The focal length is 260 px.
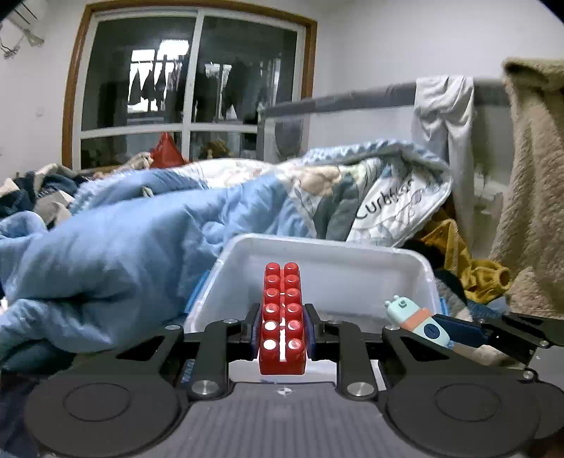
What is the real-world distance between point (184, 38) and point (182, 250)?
8.049 ft

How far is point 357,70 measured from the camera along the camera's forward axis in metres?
1.639

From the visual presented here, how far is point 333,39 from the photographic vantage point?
1770mm

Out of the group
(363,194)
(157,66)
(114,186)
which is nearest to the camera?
(114,186)

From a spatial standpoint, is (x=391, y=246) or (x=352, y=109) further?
(x=352, y=109)

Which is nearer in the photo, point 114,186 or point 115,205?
point 115,205

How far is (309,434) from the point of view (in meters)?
0.045

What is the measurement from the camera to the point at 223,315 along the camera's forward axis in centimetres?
32.2

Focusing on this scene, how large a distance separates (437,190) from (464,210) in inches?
3.51

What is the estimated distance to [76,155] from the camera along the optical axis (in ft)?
5.310

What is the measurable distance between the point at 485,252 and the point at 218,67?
2.503m

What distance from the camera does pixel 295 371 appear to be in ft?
0.360

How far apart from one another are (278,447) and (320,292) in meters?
0.358

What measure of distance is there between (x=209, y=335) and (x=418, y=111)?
2.177 ft

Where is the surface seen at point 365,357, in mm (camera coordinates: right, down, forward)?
(26, 34, 75)

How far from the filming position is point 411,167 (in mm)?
498

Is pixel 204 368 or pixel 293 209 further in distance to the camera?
pixel 293 209

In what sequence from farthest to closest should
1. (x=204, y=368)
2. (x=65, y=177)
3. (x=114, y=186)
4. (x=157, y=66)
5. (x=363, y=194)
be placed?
(x=157, y=66) > (x=65, y=177) > (x=363, y=194) > (x=114, y=186) > (x=204, y=368)

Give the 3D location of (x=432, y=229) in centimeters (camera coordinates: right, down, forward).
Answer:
(29.1, -4.1, 45.0)

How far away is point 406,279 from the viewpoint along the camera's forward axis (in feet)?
1.095

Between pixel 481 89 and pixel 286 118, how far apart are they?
3.100ft

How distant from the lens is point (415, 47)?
111.6 cm

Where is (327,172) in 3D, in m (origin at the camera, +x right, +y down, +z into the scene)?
(0.083, -0.144, 0.466)
